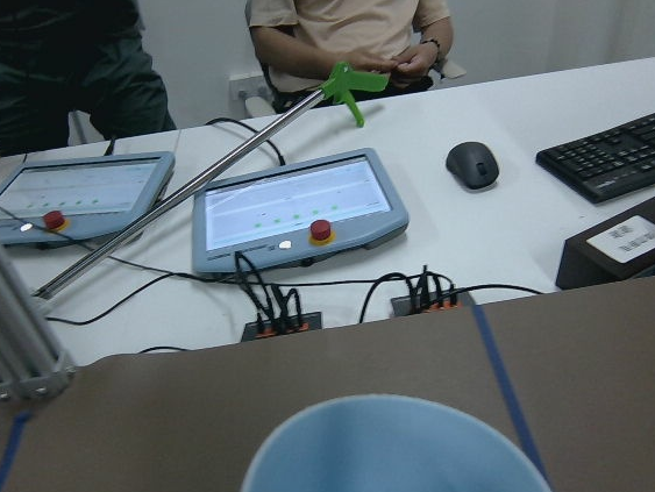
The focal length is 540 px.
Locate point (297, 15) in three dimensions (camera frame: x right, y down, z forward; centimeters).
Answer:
(-7.8, -59.5, 139.9)

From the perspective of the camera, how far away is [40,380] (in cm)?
45.5

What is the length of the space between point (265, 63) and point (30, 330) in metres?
1.15

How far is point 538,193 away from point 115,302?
0.61 m

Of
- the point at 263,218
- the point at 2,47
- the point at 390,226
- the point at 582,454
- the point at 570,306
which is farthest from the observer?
the point at 2,47

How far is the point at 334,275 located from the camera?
2.311 feet

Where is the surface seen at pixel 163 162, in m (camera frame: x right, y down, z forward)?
(-0.281, -0.143, 0.928)

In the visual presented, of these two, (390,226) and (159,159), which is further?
(159,159)

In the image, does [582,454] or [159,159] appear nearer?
[582,454]

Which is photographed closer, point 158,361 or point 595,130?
point 158,361

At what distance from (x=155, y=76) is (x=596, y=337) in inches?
50.61

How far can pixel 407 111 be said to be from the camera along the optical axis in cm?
103.9

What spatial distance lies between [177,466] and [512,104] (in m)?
0.88

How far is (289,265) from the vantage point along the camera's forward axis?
720mm

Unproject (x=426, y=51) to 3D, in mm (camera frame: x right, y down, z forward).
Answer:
(243, -478, 1325)

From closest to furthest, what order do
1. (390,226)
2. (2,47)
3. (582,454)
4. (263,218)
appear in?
(582,454) < (390,226) < (263,218) < (2,47)

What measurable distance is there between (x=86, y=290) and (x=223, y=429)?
413mm

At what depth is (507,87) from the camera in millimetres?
1067

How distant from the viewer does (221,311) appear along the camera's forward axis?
680 mm

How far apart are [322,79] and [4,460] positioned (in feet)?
3.82

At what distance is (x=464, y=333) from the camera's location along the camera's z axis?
18.58 inches

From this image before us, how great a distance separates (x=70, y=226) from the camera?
816 mm

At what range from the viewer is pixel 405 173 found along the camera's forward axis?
872mm
